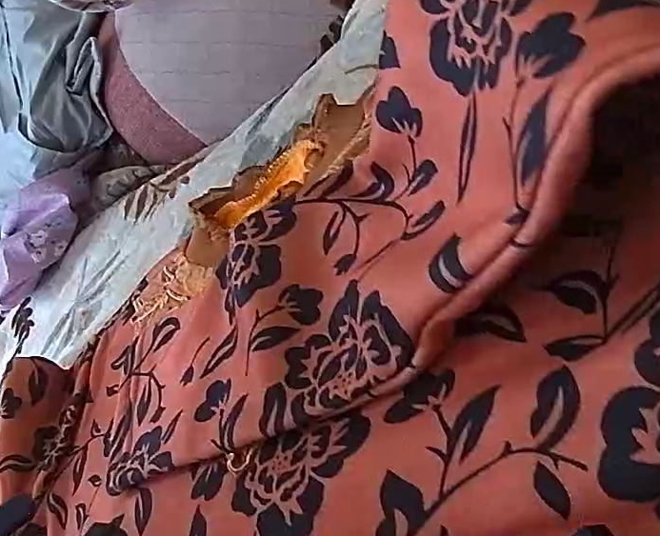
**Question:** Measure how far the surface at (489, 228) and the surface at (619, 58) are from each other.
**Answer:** around 2.4 inches

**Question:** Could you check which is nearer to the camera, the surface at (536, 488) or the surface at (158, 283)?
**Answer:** the surface at (536, 488)

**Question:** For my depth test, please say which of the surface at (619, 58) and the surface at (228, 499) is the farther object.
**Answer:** the surface at (228, 499)

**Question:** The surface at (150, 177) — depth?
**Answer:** around 25.0 inches

